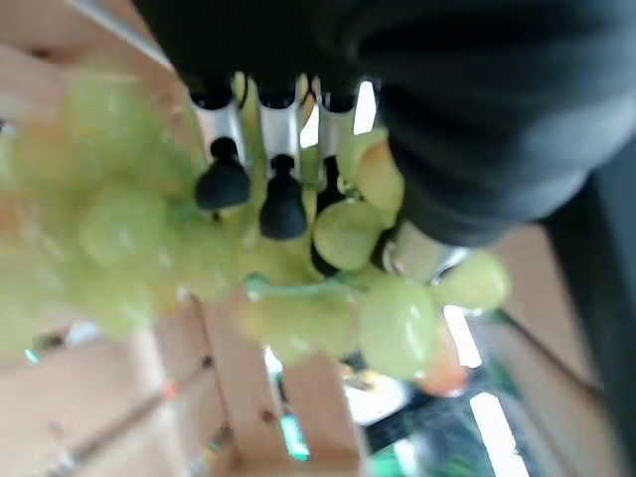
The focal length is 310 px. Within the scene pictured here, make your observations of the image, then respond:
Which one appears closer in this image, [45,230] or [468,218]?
[468,218]

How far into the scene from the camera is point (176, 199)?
0.133m

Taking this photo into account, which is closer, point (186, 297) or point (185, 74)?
point (185, 74)

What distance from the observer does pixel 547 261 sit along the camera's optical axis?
15.2 centimetres

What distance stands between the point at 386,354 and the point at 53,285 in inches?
5.12

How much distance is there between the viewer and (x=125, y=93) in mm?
130

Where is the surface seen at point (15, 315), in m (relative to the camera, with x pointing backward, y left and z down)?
(-0.121, 0.121, 0.023)

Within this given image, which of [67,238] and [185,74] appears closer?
[185,74]

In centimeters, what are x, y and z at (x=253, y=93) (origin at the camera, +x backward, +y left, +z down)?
(-12.0, 2.7, -6.2)

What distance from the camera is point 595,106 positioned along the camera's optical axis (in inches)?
1.64

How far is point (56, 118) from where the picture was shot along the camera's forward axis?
0.128 m

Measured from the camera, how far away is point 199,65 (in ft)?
0.236

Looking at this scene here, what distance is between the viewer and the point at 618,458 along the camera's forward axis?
0.460ft

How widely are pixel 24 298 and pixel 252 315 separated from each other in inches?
3.43

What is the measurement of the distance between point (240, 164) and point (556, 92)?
3.66 inches

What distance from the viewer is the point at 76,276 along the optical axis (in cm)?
12.3

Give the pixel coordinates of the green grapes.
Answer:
[329, 298]
